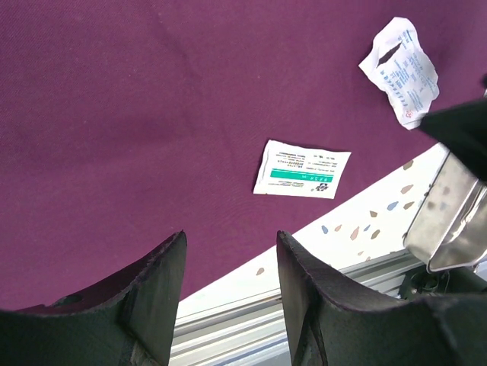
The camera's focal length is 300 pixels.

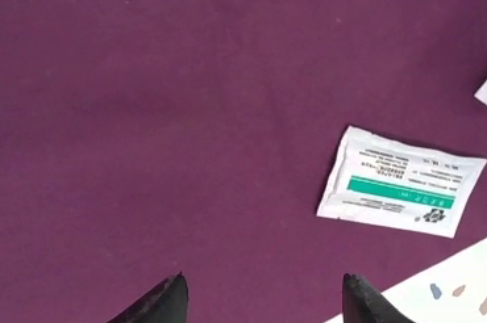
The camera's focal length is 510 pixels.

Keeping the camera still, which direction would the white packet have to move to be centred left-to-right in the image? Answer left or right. Left.
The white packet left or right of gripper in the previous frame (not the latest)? Right.
